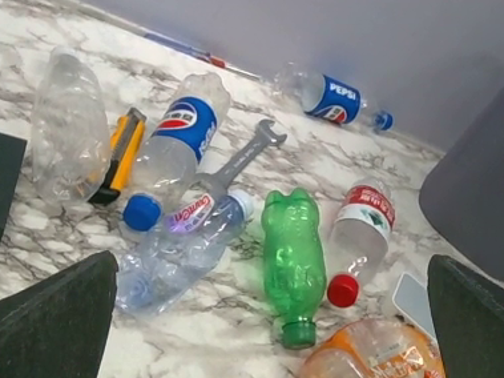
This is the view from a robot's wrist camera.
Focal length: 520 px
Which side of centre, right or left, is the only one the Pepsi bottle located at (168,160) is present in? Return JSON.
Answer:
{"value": "left"}
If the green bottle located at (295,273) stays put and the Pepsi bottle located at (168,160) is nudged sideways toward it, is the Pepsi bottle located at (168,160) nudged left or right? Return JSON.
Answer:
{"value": "right"}
